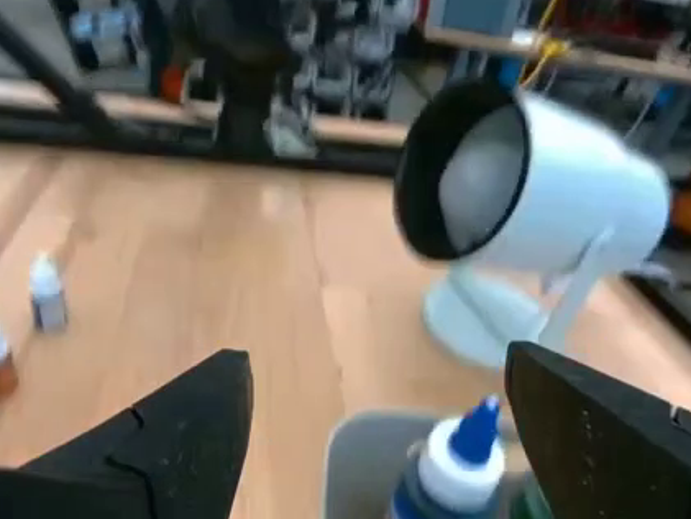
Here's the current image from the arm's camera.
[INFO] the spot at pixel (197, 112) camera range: 63 centimetres
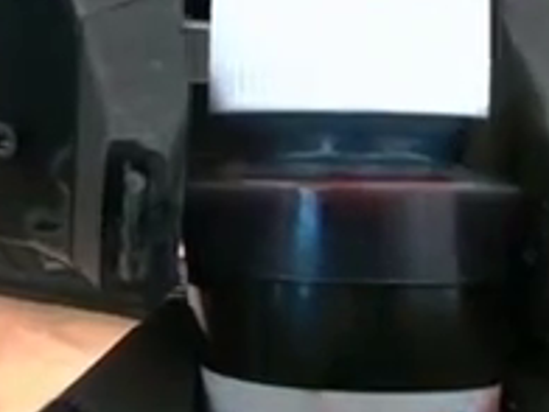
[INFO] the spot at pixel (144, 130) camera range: 9 centimetres
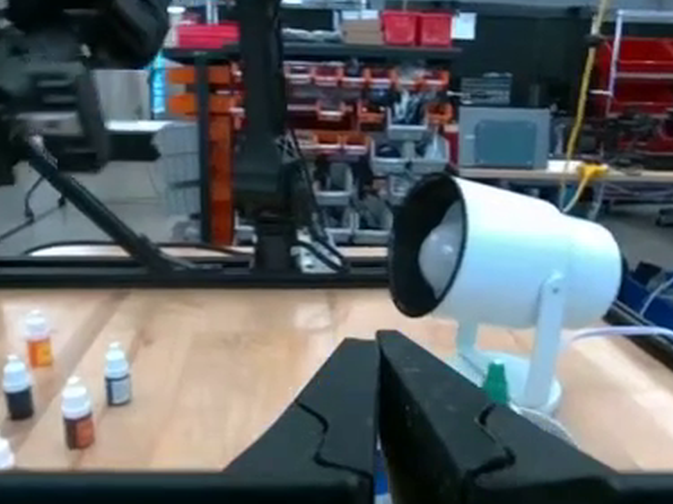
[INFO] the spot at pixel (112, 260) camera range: 74 centimetres
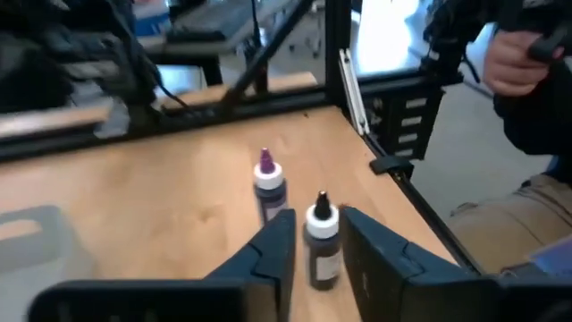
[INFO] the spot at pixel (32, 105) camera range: 25 centimetres
